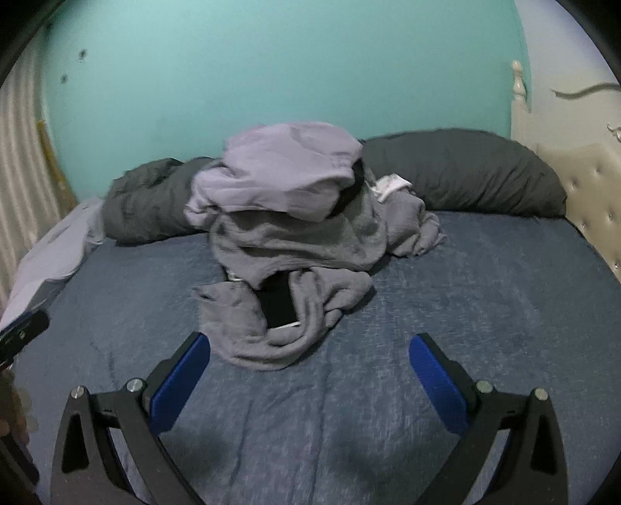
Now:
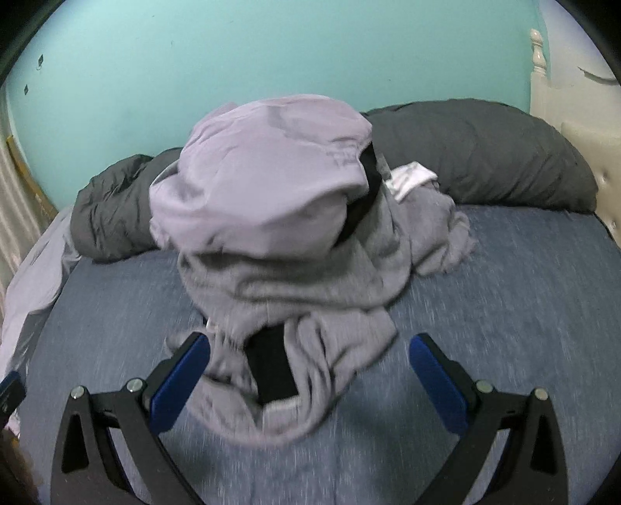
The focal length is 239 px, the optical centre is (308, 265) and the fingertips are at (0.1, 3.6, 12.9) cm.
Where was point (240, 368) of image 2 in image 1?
[253, 307]
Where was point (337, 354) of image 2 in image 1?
[329, 293]
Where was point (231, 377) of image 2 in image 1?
[245, 314]
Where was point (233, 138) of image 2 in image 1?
[268, 145]
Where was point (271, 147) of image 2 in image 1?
[293, 152]
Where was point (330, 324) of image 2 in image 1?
[324, 273]
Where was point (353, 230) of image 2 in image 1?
[343, 210]
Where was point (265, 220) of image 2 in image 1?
[288, 189]
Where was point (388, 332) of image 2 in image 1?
[367, 283]
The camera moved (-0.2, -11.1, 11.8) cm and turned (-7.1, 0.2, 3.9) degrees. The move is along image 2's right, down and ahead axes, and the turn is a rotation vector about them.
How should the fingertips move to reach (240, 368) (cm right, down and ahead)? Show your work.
Same point in image 1: (253, 307)
Lens distortion: too large to triangulate
Depth: about 29.1 cm
Right of the camera: about -9.3 cm
Down from the camera: about 13.9 cm
From the fingertips = (right, down, depth) - fingertips = (-9.3, 13.9, 29.1) - (0.1, 3.6, 12.9) = (-9.4, 10.3, 16.2) cm
Is that point where the fingertips would close? no
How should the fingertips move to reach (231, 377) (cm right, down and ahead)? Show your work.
Same point in image 1: (245, 314)
Lens distortion: too large to triangulate
Depth: about 28.4 cm
Right of the camera: about -10.5 cm
Down from the camera: about 15.2 cm
From the fingertips = (right, down, depth) - fingertips = (-10.5, 15.2, 28.4) - (0.1, 3.6, 12.9) = (-10.6, 11.6, 15.5) cm
Is that point where the fingertips would close? no
